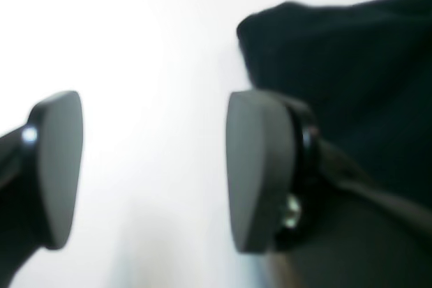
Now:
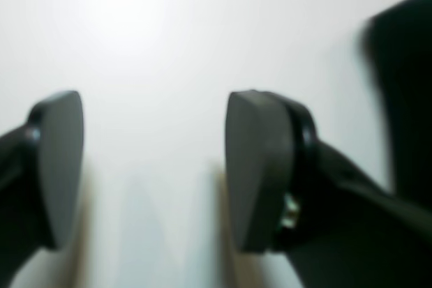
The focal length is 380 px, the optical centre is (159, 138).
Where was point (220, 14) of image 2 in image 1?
hidden
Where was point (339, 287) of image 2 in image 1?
on the gripper
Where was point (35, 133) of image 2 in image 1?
on the gripper
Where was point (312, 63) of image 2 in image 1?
[113, 164]
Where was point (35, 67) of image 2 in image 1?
out of view
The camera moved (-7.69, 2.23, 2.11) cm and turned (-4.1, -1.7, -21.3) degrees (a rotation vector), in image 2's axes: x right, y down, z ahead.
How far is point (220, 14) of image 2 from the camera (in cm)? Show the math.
In image 1: hidden, so can't triangulate
Depth by eye ≈ 15.2 cm
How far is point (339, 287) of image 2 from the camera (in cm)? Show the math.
In image 1: it moves with the camera, so can't triangulate
Depth by eye ≈ 7.4 cm
